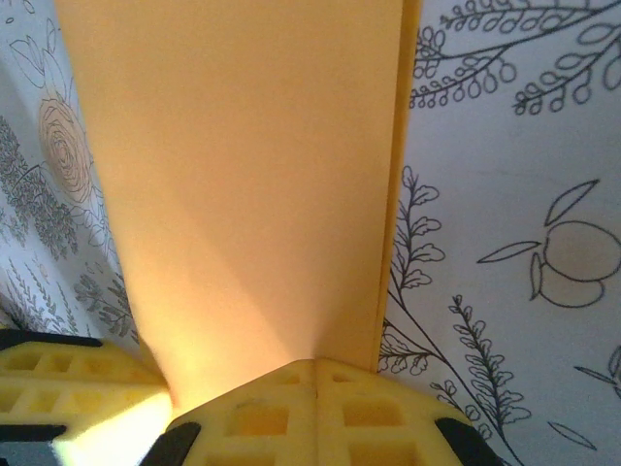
Work out how far the sheet at column 244, row 175 is from the camera's viewpoint. Report lengths in mm. 87 mm
I want to know how far the surface at column 372, row 361 is from the camera. Report lengths in mm. 82 mm
Please determine how far apart the sheet at column 244, row 175 and the surface at column 148, row 308 are. Report lengths in mm. 75 mm
What's the z-distance of the surface at column 132, row 395 from the camera, in mm? 135 mm
